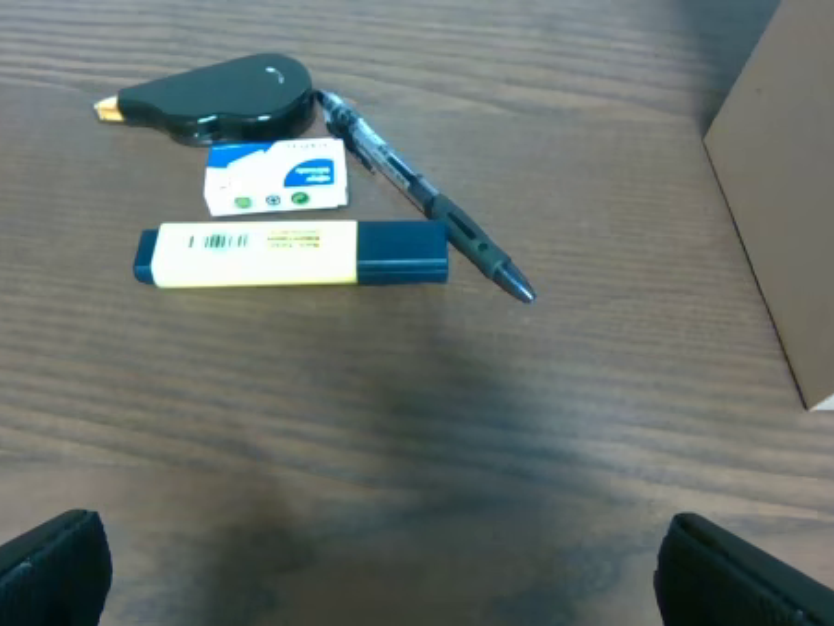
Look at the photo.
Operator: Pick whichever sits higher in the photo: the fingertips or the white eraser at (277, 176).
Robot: the white eraser at (277, 176)
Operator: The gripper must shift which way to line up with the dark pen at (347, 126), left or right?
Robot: left
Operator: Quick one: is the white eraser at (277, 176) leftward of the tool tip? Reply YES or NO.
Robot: YES
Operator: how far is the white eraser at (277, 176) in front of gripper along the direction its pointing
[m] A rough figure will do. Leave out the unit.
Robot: 0.17
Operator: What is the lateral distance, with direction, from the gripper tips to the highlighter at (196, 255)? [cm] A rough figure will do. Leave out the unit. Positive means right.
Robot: -7
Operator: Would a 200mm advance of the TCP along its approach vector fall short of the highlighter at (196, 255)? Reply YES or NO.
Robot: NO
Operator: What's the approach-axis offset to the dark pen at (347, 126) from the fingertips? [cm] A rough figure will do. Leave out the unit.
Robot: 20
